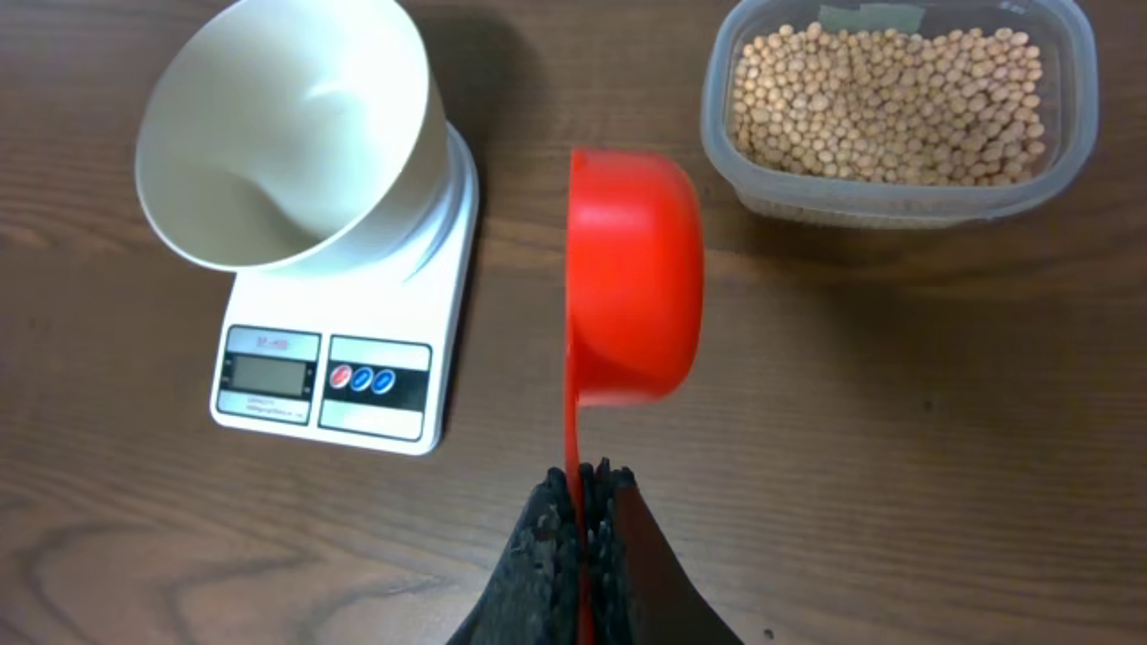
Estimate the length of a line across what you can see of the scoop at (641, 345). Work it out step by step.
Physical size ~ 2.5 cm
Edges: (567, 344), (696, 346)
Size in pixels = sqrt((696 - 567)**2 + (346 - 344)**2) = 129 px
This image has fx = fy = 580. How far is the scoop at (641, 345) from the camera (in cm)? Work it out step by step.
Distance = focal length * physical size / size in pixels = 580 * 2.5 / 129 = 11.2 cm
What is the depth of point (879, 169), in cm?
27.2
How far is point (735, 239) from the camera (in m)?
0.331
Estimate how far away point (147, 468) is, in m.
0.373
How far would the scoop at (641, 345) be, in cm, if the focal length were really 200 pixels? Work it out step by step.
Distance = focal length * physical size / size in pixels = 200 * 2.5 / 129 = 3.9 cm
